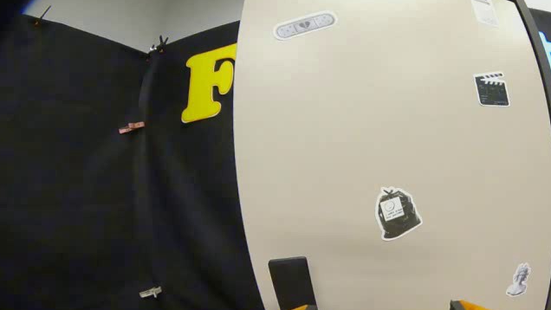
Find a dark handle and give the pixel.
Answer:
(294, 298)

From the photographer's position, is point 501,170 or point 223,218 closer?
point 501,170

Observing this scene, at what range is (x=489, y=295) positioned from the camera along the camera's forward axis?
0.21 m

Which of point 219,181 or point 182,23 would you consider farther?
point 182,23

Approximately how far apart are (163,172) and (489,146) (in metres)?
1.06

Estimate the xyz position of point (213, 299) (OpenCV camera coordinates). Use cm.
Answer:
(-28.6, 59.5, 94.6)

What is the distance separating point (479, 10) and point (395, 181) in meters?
0.28

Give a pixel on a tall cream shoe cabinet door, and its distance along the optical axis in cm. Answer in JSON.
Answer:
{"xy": [392, 168], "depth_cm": 24.2}

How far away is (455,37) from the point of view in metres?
0.25

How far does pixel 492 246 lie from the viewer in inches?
8.51

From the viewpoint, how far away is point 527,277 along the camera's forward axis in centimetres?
20.2

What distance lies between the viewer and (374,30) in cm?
25.9

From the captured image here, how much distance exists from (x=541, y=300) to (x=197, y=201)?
1.02m

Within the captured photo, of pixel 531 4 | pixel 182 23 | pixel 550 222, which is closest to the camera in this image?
pixel 550 222

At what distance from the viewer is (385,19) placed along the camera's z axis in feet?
0.85

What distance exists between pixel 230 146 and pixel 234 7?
76.2 centimetres

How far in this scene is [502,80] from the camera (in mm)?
234

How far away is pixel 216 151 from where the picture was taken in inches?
39.04

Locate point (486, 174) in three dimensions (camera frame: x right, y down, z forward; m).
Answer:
(0.208, 0.018, 0.226)
